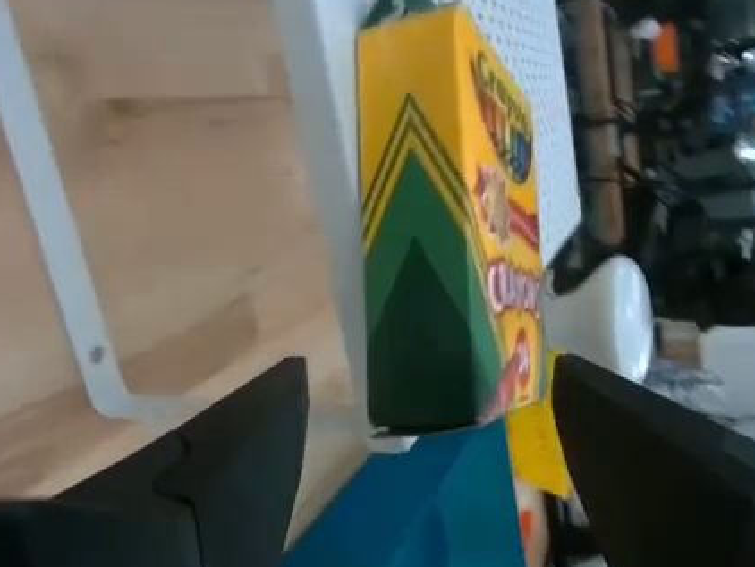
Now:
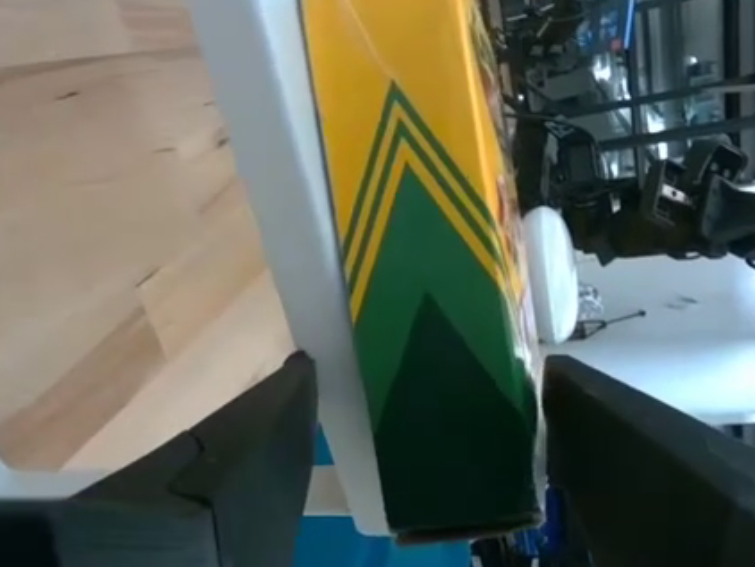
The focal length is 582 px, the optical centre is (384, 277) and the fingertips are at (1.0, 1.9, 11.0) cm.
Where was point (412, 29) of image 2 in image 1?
[425, 58]
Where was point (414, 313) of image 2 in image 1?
[406, 252]
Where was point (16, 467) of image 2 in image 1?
[134, 392]
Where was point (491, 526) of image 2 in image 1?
[447, 427]
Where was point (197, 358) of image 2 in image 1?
[286, 350]
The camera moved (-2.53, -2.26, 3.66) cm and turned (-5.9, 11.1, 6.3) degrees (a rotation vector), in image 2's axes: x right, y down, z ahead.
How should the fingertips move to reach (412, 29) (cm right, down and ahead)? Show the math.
In image 1: (425, 58)
Lens distortion: small
With the camera's turn undone = (425, 58) rotated by (5.9, -11.1, -6.3) degrees = (282, -13)
Disparity in x = 282 − 412 = -130 px
Pixels from centre = 282 − 384 = -102 px
Depth = (focal length × move right − pixels from centre × move ahead) / disparity = (582 × (-2.53) − (-102) × 3.66) / (-130) = (-1472.46 − (-373.32)) / (-130) = -1099.14 / (-130) = 8.5 cm
Right of the camera = (x − centre x) × depth / focal length = (412 − 384) × 8.5 / 582 = 0.4 cm
Down from the camera = (y − centre y) × depth / focal length = (29 − 277) × 8.5 / 582 = -3.6 cm
Offset = (right, down, depth) − fingertips = (0.4, -3.6, 8.5) − (1.0, 1.9, 11.0) = (-0.6, -5.5, -2.5) cm
Would closing now pinch that exact spot? no
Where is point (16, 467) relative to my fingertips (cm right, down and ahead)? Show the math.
In image 1: (134, 392)
Lens distortion: small
With the camera's turn undone = (134, 392) rotated by (5.9, -11.1, -6.3) degrees = (6, 375)
Disparity in y = 375 − 467 = -92 px
Pixels from centre = 375 − 277 = 98 px
Depth = (focal length × move down − pixels from centre × move ahead) / disparity = (582 × (-2.26) − 98 × 3.66) / (-92) = (-1315.32 − 358.68) / (-92) = -1674 / (-92) = 18.2 cm
Right of the camera ≈ -11.6 cm
Down from the camera ≈ 6.1 cm
Offset = (right, down, depth) − fingertips = (-11.6, 6.1, 18.2) − (1.0, 1.9, 11.0) = (-12.6, 4.2, 7.2) cm
Would closing now pinch that exact spot? no
